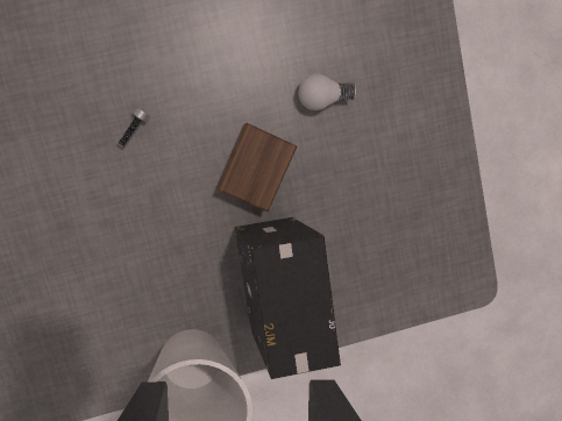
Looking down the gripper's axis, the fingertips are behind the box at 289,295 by 20.3 cm.
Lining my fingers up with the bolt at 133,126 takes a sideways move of 7.0 cm left.
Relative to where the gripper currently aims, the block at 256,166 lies 1.4 cm right and 1.6 cm up.
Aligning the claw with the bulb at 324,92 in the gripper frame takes 5.9 cm right and 6.5 cm up.
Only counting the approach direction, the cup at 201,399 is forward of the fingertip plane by 25.6 cm.
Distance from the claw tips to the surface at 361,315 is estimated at 32.6 cm.
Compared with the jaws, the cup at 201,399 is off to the left.
